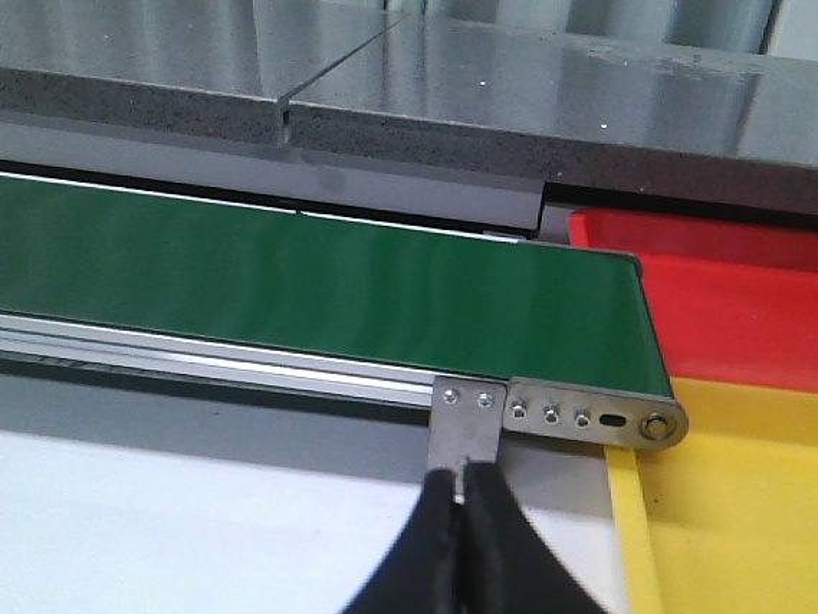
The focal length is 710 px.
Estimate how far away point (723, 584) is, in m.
0.314
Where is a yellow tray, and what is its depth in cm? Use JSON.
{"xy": [771, 528], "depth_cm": 34.5}
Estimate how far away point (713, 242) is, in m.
0.607
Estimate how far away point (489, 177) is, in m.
0.616
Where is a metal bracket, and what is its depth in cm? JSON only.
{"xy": [467, 406], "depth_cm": 32.3}
